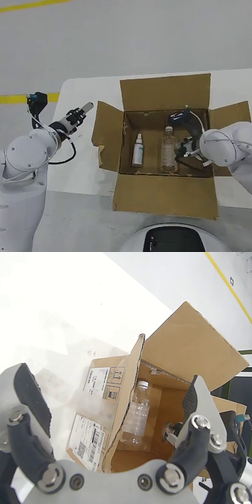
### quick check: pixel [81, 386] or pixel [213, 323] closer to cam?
pixel [81, 386]

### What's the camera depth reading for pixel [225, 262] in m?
2.41 meters

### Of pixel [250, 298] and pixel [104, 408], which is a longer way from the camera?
pixel [250, 298]

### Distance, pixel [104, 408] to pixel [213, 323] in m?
2.43 meters

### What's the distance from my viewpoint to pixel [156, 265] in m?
1.47 meters

